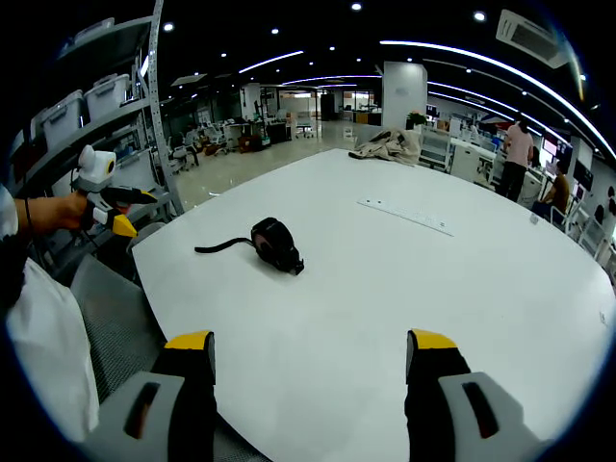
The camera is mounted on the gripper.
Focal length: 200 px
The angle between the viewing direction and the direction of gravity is 55°.
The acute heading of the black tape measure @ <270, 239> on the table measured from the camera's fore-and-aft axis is 78°.
